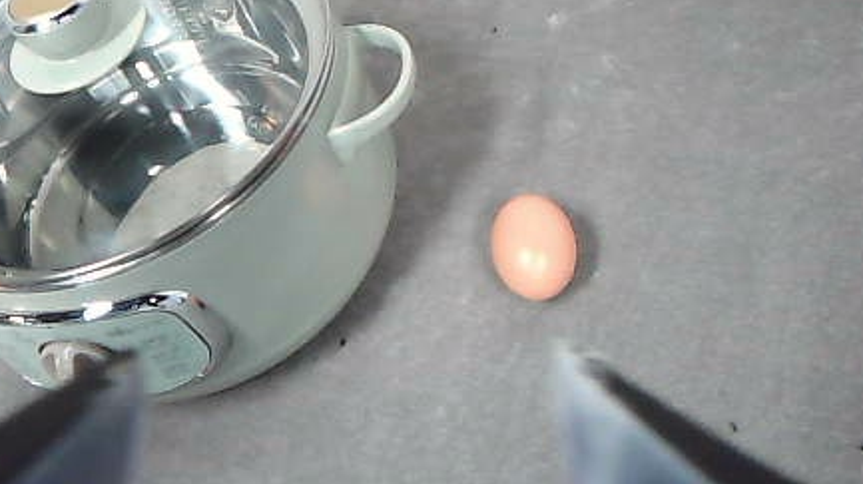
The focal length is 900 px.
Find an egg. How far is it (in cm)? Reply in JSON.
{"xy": [537, 243], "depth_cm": 44.3}
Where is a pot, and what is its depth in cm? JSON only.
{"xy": [301, 228], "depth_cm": 41.5}
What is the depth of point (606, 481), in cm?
11.4
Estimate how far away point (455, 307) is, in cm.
47.4
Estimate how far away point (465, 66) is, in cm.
57.4
